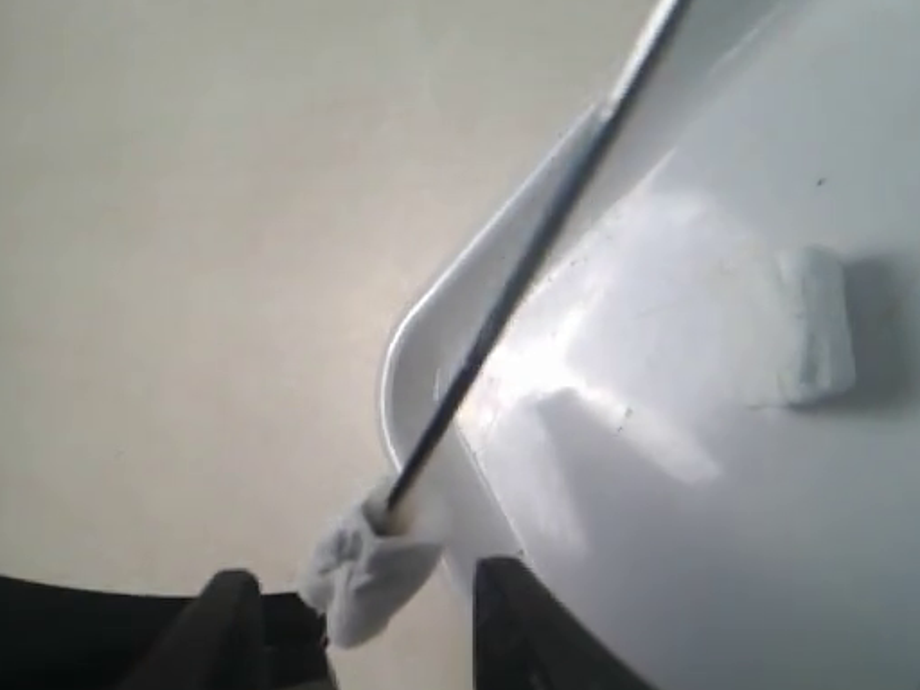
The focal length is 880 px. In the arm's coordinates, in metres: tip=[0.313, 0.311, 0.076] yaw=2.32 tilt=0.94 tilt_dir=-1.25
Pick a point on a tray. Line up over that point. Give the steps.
Tray: at (723, 539)
Going straight down, the gripper lands at: (719, 561)
Error right in the picture ≈ 0.001 m
Error up in the picture ≈ 0.005 m
Picture right, in the arm's axes = (cos(yaw), sin(yaw)) = (cos(2.32), sin(2.32)) = (-0.681, 0.732)
Picture up, in the arm's axes = (-sin(yaw), cos(yaw)) = (-0.732, -0.681)
Move = error right × picture right + error up × picture up = 0.001 × (-0.681, 0.732) + 0.005 × (-0.732, -0.681) = (-0.004, -0.003) m
New position = tip + move = (0.313, 0.311) + (-0.004, -0.003) = (0.309, 0.308) m
Length of the move = √((-0.004)² + (-0.003)²) = 0.005 m
Lined up already (within 0.02 m)? 0.005 < 0.02, so yes
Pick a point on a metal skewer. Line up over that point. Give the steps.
Metal skewer: at (520, 274)
Going straight down, the gripper lands at: (719, 561)
Error right in the picture ≈ -0.053 m
Error up in the picture ≈ 0.062 m
Picture right, in the arm's axes = (cos(yaw), sin(yaw)) = (cos(2.32), sin(2.32)) = (-0.681, 0.732)
Picture up, in the arm's axes = (-sin(yaw), cos(yaw)) = (-0.732, -0.681)
Move = error right × picture right + error up × picture up = -0.053 × (-0.681, 0.732) + 0.062 × (-0.732, -0.681) = (-0.009, -0.081) m
New position = tip + move = (0.313, 0.311) + (-0.009, -0.081) = (0.304, 0.230) m
Length of the move = √((-0.009)² + (-0.081)²) = 0.081 m
Lined up already (within 0.02 m)? 0.081 ≥ 0.02, so no
